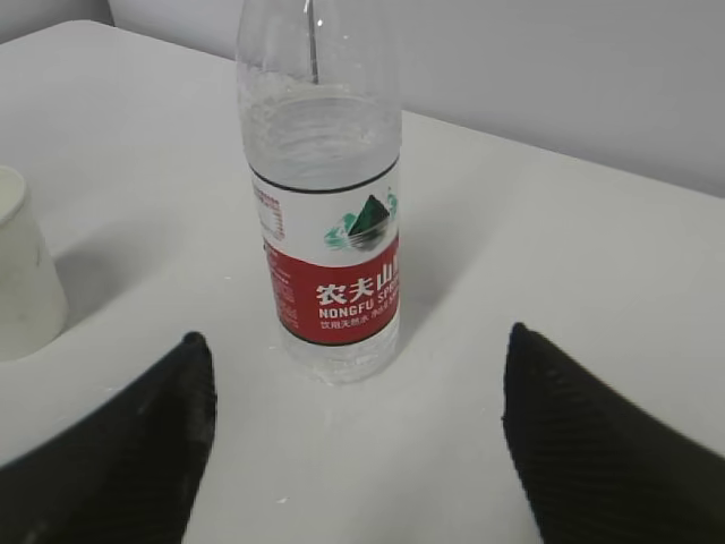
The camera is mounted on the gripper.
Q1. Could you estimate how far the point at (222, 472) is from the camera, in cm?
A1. 25.7

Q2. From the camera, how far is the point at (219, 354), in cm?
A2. 31.1

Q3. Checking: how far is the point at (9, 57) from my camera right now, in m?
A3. 0.687

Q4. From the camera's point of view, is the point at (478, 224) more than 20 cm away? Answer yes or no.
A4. yes

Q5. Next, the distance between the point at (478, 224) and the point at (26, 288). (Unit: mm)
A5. 277

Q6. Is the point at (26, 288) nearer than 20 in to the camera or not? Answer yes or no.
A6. yes

